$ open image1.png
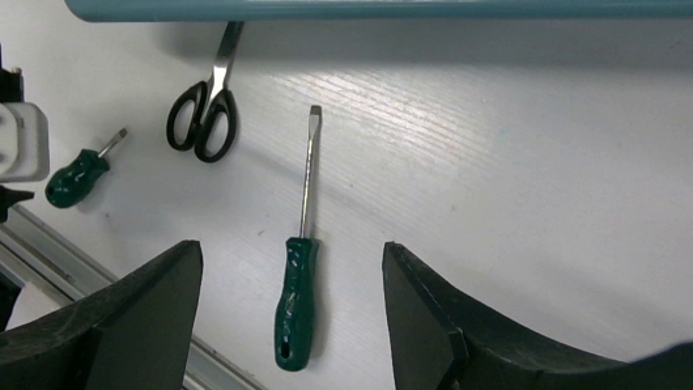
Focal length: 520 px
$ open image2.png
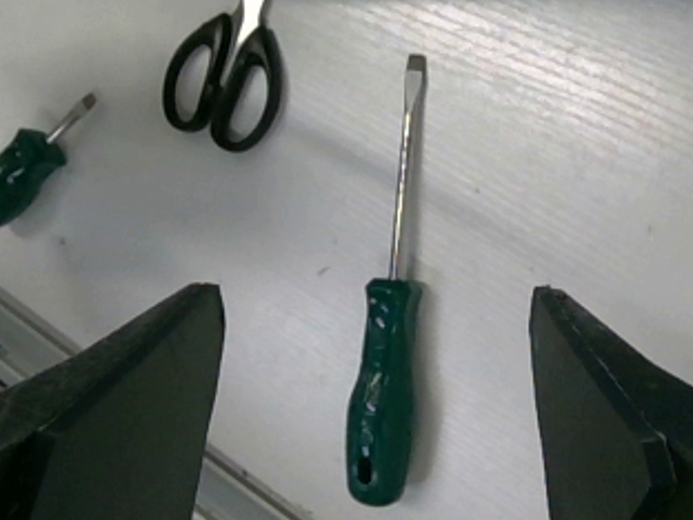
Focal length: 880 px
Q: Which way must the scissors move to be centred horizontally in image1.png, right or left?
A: right
